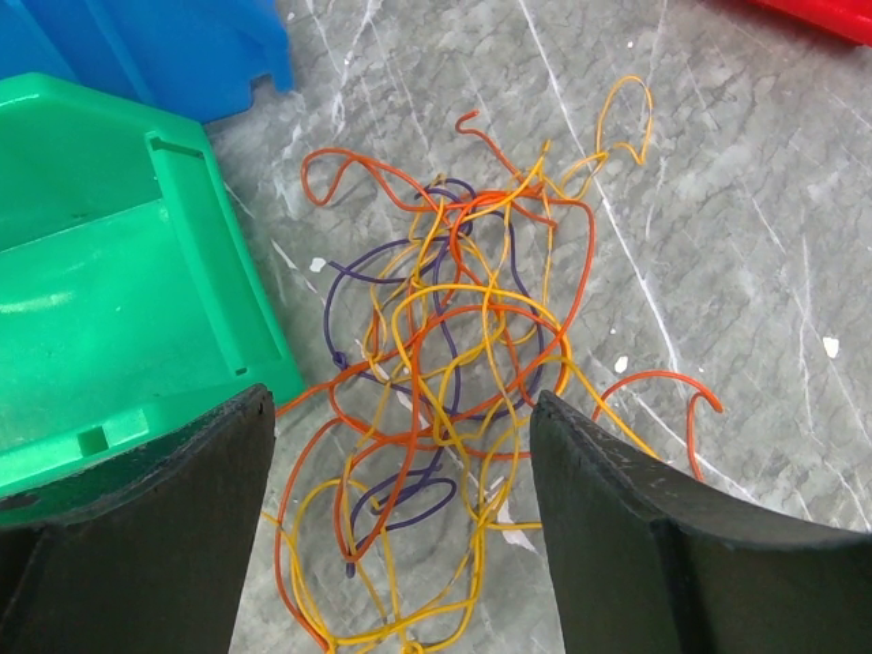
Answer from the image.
Q: Can you see if the green bin at (64, 320) is left of the fingertips? Yes or no?
A: Yes
Q: how far forward along the gripper's axis is the blue plastic bin at (173, 53) relative to the finger tips
A: 131 mm
Q: Left or right: which way must the jaws travel to line up with the blue plastic bin at (173, 53)?
A: Left
Q: What's the along-axis gap between the gripper tips and the green bin at (64, 320)?
A: 72 mm
